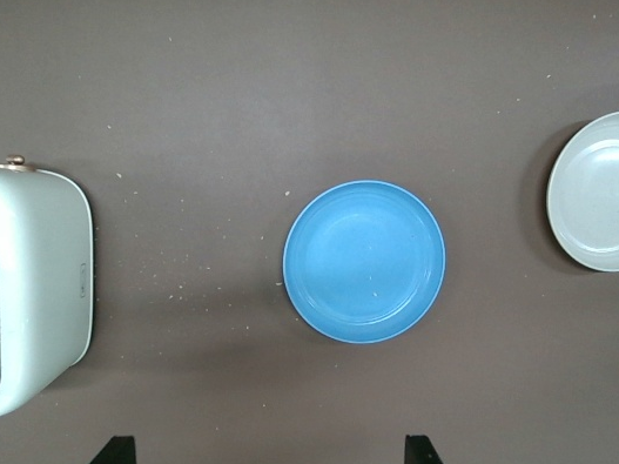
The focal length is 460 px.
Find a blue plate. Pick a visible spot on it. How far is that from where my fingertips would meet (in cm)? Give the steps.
Where the fingertips would meet: pixel (272, 445), depth ~ 16.4 cm
Blue plate: pixel (363, 249), depth ~ 56.2 cm
Forward = object depth - fingertip depth = 56.2 - 16.4 = 39.8 cm
Right of the fingertips ~ 8.7 cm
Down from the fingertips ~ -9.1 cm
Straight-line distance = sqrt(forward**2 + right**2 + down**2) = sqrt(39.8**2 + 8.7**2 + (-9.1)**2) = 41.7 cm
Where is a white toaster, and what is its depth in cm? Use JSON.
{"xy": [24, 215], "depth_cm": 38.2}
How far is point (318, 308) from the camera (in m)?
0.565
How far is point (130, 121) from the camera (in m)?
0.518
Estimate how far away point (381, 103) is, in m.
0.541
